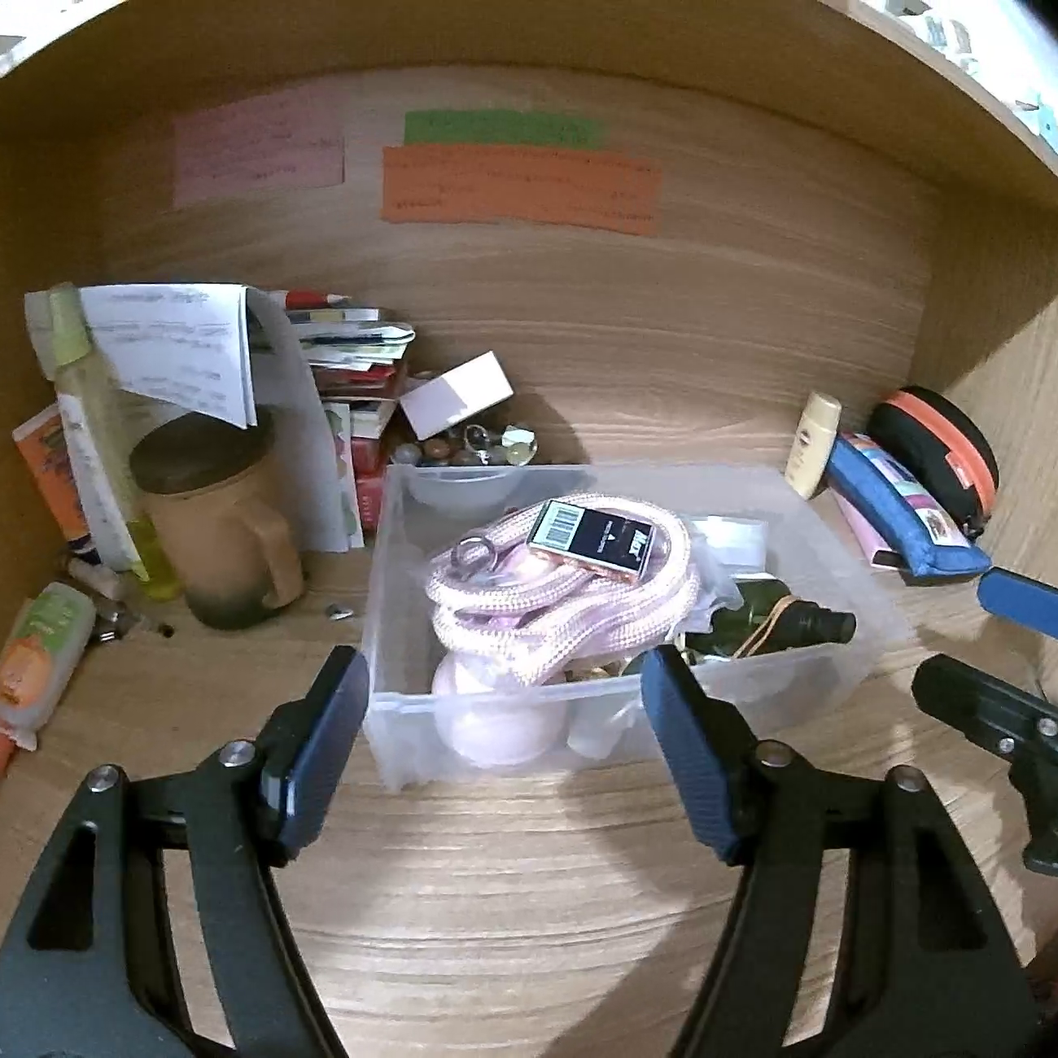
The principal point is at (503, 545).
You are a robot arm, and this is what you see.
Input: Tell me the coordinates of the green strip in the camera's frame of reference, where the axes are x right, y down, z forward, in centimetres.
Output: [-0.3, -28.4, 27.5]
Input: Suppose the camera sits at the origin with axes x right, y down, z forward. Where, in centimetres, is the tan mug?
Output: [-14.3, -0.3, 22.2]
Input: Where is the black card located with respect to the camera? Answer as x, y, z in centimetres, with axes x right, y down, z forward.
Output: [3.8, 0.5, 20.0]
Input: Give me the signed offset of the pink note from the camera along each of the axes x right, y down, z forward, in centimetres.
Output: [-18.5, -27.8, 26.3]
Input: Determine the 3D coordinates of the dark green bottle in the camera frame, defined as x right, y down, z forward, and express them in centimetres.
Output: [11.1, 4.0, 20.5]
